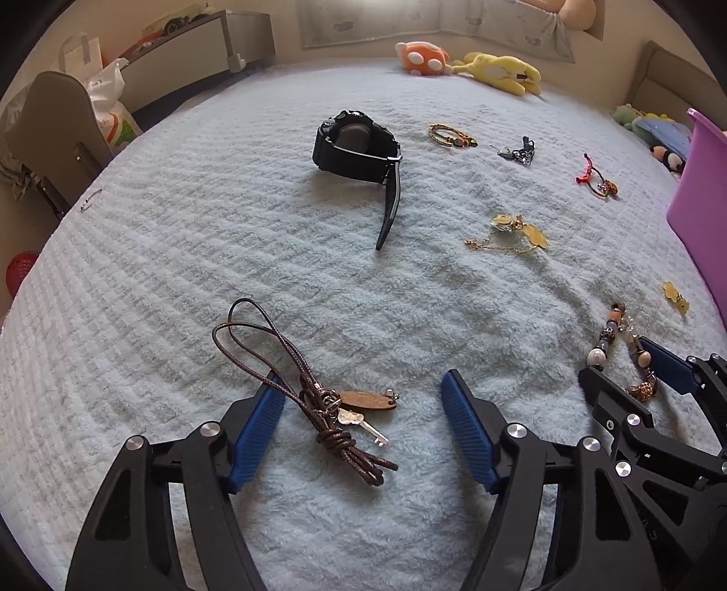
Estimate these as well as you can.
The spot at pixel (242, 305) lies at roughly 136mm from the camera.
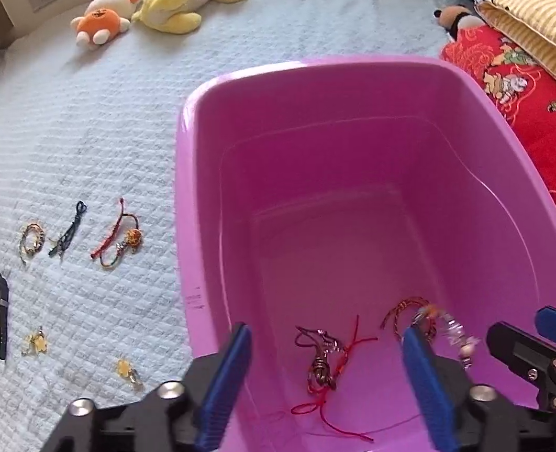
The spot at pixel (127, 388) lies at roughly 307mm from the camera.
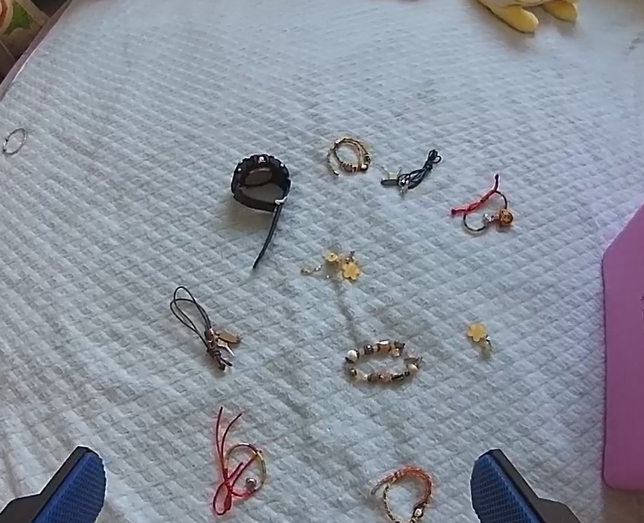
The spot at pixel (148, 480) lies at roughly 397mm from the camera.
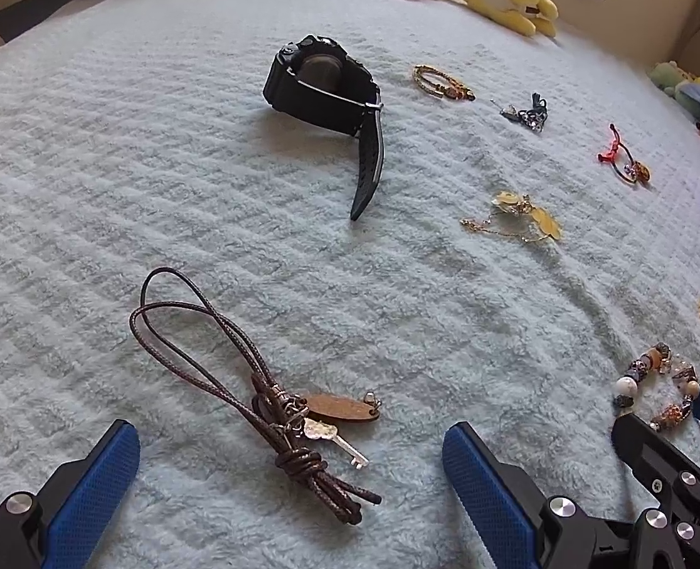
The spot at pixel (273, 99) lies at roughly 200mm from the camera.
